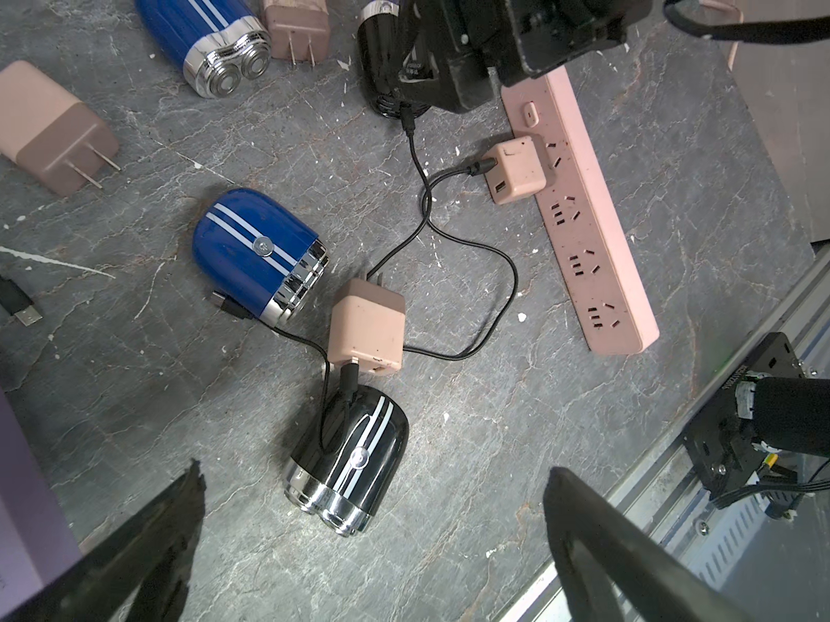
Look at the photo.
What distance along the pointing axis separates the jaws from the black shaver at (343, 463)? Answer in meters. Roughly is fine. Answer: 0.06 meters.
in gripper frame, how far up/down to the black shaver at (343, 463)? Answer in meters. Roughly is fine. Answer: Down by 0.07 meters.
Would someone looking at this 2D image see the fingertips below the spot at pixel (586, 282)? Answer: Yes.
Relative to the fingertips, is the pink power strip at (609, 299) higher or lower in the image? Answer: Higher.
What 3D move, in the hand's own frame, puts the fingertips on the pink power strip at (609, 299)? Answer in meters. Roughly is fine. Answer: Right by 0.18 meters, down by 0.03 meters and forward by 0.18 meters.
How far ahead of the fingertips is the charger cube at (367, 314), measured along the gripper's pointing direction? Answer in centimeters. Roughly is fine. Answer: 11 centimeters.
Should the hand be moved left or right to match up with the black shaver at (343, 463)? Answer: Left.
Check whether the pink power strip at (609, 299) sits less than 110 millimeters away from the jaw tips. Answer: No.
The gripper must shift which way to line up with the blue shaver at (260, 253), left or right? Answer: Left.
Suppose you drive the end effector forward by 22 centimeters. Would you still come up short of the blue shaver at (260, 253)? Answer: No.
